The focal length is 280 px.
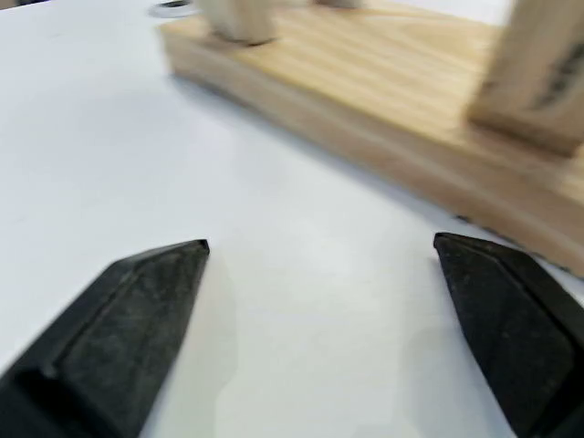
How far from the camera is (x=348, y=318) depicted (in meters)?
0.090

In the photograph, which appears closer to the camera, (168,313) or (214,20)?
(168,313)

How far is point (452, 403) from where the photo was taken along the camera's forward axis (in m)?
0.075

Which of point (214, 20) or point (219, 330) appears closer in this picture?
point (219, 330)

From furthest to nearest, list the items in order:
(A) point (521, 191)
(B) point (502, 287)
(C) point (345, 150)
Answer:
(C) point (345, 150)
(A) point (521, 191)
(B) point (502, 287)

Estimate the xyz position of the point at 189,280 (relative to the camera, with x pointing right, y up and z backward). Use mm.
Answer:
(-36, -14, -83)

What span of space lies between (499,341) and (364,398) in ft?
0.122

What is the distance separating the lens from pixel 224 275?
99 mm

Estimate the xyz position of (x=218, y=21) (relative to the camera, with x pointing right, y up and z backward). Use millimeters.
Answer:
(-49, 114, -149)

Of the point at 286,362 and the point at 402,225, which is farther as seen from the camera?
the point at 402,225

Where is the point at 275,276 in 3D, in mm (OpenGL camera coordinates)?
(-12, -15, -99)

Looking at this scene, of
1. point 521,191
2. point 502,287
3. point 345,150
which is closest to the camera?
point 502,287

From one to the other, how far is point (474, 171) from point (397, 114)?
0.119 ft

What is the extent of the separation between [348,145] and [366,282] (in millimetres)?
67

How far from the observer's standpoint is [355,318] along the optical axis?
9.0 centimetres

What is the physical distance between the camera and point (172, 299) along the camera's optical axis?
7.5 cm

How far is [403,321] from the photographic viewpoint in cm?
8.9

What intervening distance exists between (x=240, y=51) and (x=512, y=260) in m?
0.156

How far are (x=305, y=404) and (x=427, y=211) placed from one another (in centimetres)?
8.7

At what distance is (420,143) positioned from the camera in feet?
0.345

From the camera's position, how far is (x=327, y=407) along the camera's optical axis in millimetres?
75

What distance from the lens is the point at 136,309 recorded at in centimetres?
6.2

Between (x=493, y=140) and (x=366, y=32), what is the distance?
0.365 feet
